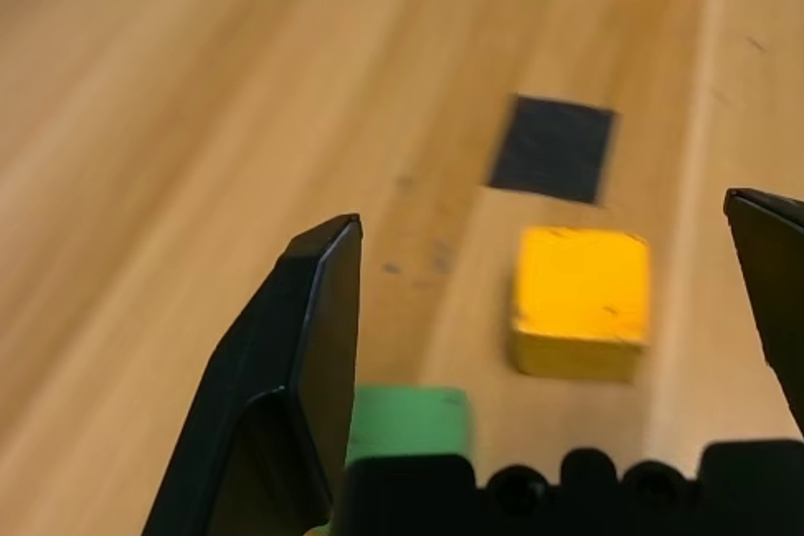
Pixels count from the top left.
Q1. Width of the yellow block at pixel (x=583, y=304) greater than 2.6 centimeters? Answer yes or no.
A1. Yes

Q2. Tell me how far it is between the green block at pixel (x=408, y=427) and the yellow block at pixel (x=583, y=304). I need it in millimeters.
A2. 65 millimeters

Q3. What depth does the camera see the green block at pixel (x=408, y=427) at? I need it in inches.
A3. 7.4 inches

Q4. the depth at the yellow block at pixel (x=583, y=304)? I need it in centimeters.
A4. 20.6 centimeters

